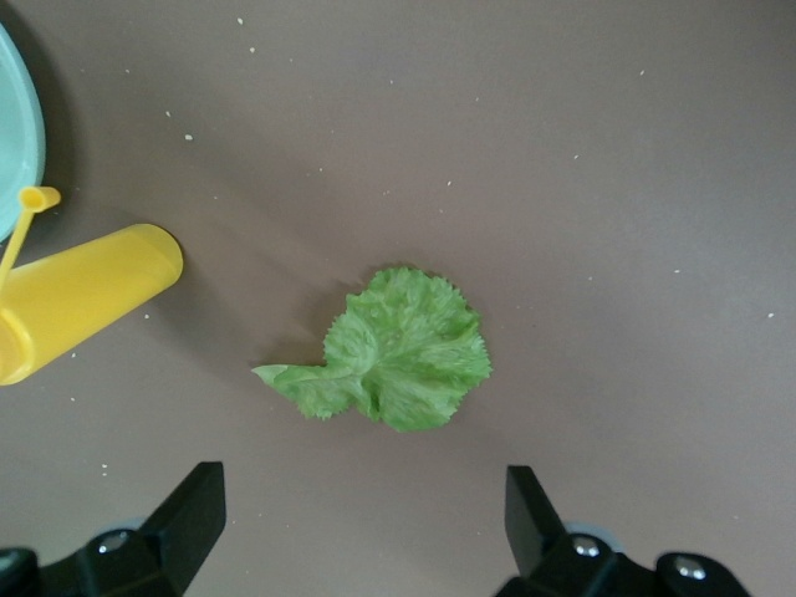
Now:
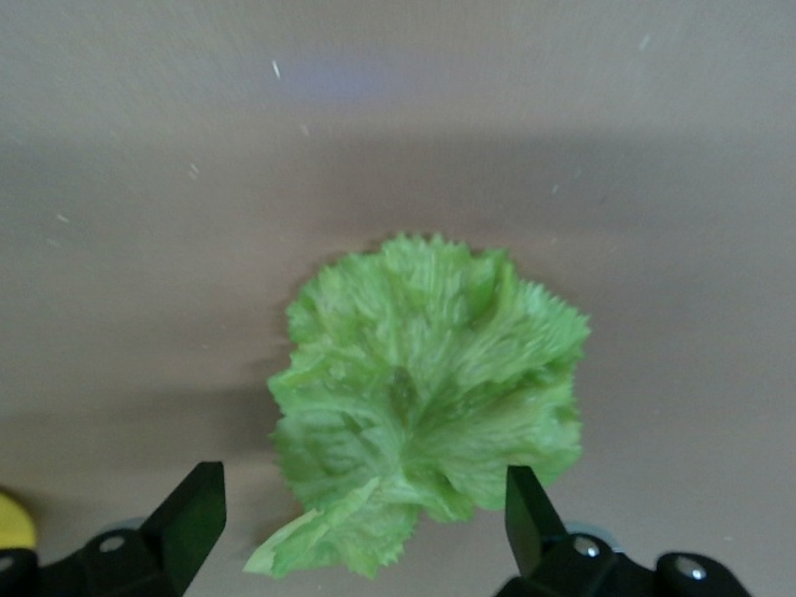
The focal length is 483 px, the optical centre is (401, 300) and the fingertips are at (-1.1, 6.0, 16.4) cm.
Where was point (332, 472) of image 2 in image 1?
[345, 351]
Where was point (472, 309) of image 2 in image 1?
[448, 329]
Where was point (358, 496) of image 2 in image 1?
[336, 373]
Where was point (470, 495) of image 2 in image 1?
[384, 409]
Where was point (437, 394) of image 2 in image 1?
[406, 354]
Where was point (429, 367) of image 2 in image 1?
[413, 339]
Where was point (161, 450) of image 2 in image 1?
[265, 289]
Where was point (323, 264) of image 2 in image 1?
[405, 265]
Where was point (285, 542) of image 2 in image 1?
[284, 372]
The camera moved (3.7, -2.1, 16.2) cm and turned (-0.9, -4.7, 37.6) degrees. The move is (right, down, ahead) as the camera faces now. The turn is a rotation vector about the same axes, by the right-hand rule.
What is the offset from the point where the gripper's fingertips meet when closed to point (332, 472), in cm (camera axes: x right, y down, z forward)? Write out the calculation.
Same point in image 1: (345, 351)
Lens distortion: small
With the camera's turn undone = (345, 351) rotated by (0.9, 4.7, -37.6) degrees = (422, 355)
Shift in y = 355 - 472 = -117 px
Pixels from centre = 355 - 300 = 55 px
Depth = (focal length * move down - pixels from centre * move ahead) / shift = (483 * (-2.1) - 55 * 16.2) / (-117) = (-1014.3 - 891) / (-117) = -1905.3 / (-117) = 16.3 cm
Right of the camera = (x - centre x) * depth / focal length = (332 - 401) * 16.3 / 483 = -2.3 cm
Down from the camera = (y - centre y) * depth / focal length = (472 - 300) * 16.3 / 483 = 5.8 cm
From the fingertips = (right, down, depth) - fingertips = (-2.3, 5.8, 16.3) - (-1.1, 6.0, 16.4) = (-1.2, -0.2, -0.1) cm
Is that point where the fingertips would close? yes
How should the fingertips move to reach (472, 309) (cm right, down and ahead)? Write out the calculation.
Same point in image 1: (448, 329)
Lens distortion: small
With the camera's turn undone = (448, 329) rotated by (0.9, 4.7, -37.6) degrees = (491, 274)
Shift in y = 274 - 309 = -35 px
Pixels from centre = 274 - 300 = -26 px
Depth = (focal length * move down - pixels from centre * move ahead) / shift = (483 * (-2.1) - (-26) * 16.2) / (-35) = (-1014.3 - (-421.2)) / (-35) = -593.1 / (-35) = 16.9 cm
Right of the camera = (x - centre x) * depth / focal length = (472 - 401) * 16.9 / 483 = 2.5 cm
Down from the camera = (y - centre y) * depth / focal length = (309 - 300) * 16.9 / 483 = 0.3 cm
From the fingertips = (right, down, depth) - fingertips = (2.5, 0.3, 16.9) - (-1.1, 6.0, 16.4) = (3.6, -5.7, 0.5) cm
Is that point where the fingertips would close? no
